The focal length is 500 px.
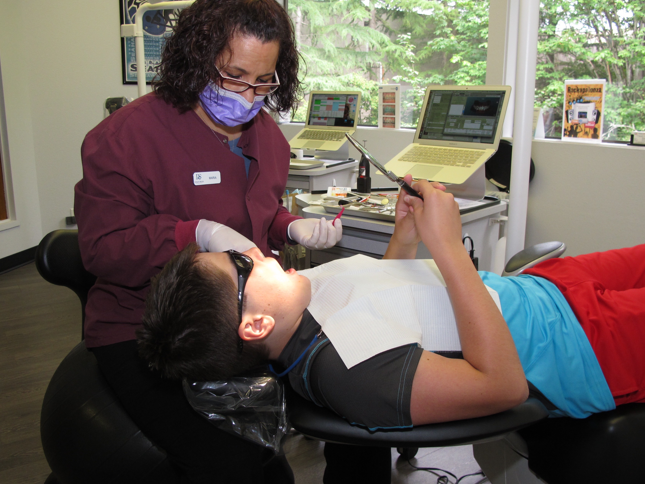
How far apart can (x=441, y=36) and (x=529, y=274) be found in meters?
3.74

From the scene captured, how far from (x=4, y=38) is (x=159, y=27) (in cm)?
136

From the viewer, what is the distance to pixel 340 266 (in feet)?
3.99

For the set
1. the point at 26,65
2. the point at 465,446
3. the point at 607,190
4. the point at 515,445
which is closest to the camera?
the point at 515,445

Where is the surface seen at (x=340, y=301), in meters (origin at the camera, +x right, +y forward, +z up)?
(0.04, 1.06, -0.13)

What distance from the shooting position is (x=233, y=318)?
0.95 m

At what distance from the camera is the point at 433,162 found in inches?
85.5

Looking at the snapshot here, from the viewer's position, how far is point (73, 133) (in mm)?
4277

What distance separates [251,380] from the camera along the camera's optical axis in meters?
1.01

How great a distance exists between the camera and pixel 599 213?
270 cm

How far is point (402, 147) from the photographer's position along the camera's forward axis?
12.4 feet

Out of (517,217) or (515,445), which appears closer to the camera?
(515,445)

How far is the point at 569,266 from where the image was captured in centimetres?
129

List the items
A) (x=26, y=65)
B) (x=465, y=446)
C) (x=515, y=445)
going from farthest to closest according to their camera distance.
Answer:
(x=26, y=65), (x=465, y=446), (x=515, y=445)

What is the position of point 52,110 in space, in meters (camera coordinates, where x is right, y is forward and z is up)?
(-2.23, 4.16, 1.09)

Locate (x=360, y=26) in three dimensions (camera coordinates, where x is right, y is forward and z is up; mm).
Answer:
(394, 5165, 2213)

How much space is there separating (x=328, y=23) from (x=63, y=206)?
10.6ft

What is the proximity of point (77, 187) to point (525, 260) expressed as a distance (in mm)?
1226

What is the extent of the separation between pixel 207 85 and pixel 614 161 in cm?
223

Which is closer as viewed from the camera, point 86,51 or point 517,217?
point 517,217

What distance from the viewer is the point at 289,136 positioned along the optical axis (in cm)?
490

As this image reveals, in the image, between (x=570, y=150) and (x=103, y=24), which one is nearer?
(x=570, y=150)

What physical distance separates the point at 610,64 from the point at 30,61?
13.7 ft
